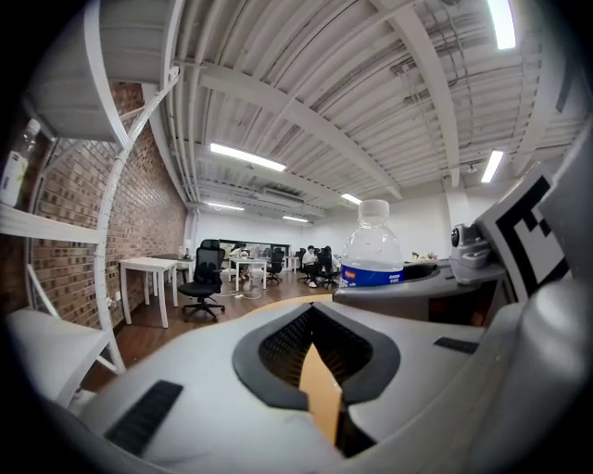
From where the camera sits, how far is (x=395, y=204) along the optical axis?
360.8 cm

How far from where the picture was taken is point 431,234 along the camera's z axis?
2836 mm

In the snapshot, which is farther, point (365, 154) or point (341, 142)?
point (365, 154)

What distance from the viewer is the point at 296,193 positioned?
13.328 ft

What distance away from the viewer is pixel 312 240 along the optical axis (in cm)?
532.2

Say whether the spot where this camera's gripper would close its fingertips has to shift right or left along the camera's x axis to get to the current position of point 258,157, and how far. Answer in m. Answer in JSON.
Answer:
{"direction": "left", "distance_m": 0.616}

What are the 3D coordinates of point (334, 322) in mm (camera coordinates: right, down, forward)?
(18, 53, 75)

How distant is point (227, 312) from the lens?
1712 mm

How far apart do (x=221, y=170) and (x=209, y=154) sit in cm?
74.8

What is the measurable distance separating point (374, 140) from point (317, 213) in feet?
10.888

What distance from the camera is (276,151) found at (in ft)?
7.586

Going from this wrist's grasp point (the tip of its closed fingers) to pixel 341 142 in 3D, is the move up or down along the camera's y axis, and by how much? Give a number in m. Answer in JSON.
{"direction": "up", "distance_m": 1.418}

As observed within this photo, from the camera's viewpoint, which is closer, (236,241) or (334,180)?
(334,180)

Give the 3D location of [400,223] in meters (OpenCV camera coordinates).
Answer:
(2.739, -0.329, 3.461)

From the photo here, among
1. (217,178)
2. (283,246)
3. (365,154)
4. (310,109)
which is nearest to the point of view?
(310,109)

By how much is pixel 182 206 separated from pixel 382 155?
498.9 centimetres

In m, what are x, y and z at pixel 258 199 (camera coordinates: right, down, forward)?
(-1.349, -1.073, 3.996)

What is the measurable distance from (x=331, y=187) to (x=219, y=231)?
357.7 centimetres

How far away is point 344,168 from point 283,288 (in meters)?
3.065

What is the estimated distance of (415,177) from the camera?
2.734 metres

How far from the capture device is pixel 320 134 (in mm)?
1640

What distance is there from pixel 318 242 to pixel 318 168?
295.0 cm

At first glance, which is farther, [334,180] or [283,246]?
[283,246]

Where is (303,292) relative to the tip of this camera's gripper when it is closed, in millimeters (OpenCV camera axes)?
(-2, 1219, 2874)

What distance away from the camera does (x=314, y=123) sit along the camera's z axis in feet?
4.823

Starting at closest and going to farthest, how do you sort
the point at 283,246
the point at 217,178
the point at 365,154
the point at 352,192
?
1. the point at 365,154
2. the point at 217,178
3. the point at 352,192
4. the point at 283,246

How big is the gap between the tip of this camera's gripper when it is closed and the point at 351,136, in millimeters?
2527
